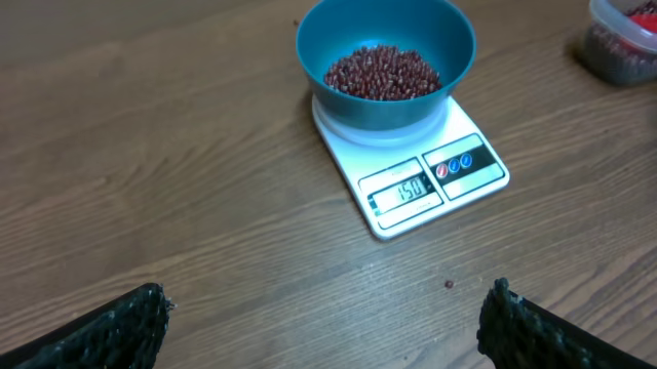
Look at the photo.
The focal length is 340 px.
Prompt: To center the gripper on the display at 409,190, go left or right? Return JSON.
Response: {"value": "right"}

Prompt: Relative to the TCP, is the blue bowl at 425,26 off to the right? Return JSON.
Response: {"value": true}

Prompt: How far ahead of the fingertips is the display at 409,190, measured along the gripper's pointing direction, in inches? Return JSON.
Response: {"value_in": 8.7}

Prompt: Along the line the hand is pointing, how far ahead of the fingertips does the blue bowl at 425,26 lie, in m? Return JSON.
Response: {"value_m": 0.330}

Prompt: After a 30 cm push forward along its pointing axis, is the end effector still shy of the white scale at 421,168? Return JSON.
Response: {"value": false}

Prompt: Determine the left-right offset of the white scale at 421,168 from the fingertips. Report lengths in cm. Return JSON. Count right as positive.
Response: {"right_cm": 9.2}

